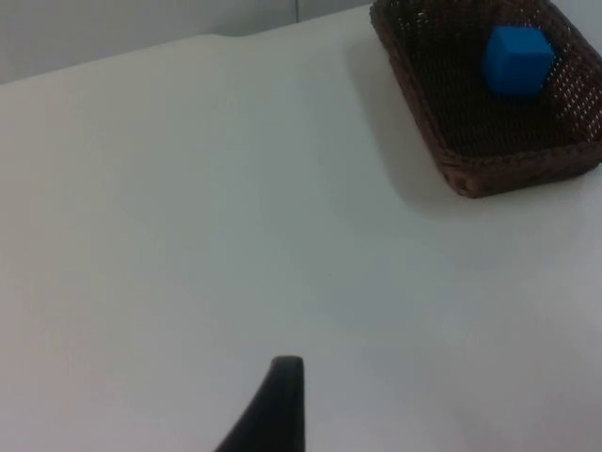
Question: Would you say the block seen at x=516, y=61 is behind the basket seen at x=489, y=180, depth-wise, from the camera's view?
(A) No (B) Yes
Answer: B

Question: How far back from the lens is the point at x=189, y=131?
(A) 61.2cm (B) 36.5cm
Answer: A

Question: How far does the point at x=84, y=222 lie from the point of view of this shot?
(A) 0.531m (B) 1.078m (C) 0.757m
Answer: A

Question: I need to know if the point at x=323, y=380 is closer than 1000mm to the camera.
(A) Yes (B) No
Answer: A

